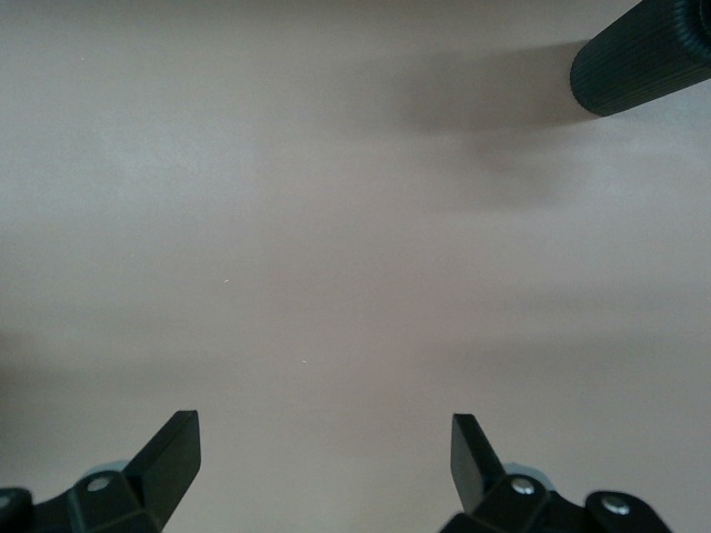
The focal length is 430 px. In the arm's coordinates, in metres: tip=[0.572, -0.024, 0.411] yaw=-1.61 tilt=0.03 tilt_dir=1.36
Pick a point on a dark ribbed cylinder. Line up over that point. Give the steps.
Dark ribbed cylinder: at (644, 57)
Where the gripper would land: (356, 278)
Gap right in the picture: about 0.271 m
Gap up in the picture: about 0.224 m
Picture right, in the arm's axes = (cos(yaw), sin(yaw)) = (cos(-1.61), sin(-1.61)) = (-0.039, -0.999)
Picture up, in the arm's axes = (-sin(yaw), cos(yaw)) = (0.999, -0.039)
Move = gap right * picture right + gap up * picture up = 0.271 * (-0.039, -0.999) + 0.224 * (0.999, -0.039) = (0.213, -0.279) m
Target = tip + move = (0.572, -0.024) + (0.213, -0.279) = (0.785, -0.303) m
Length of the move = sqrt(0.213^2 + (-0.279)^2) = 0.351 m
Lined up before the move (within 0.02 m)? 0.351 >= 0.02, so no
